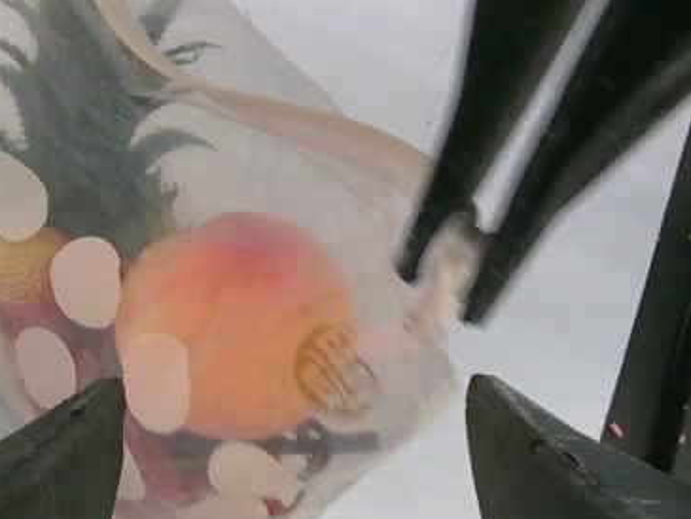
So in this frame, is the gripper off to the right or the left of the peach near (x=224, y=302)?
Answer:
right
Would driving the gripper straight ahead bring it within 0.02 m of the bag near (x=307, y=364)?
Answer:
No
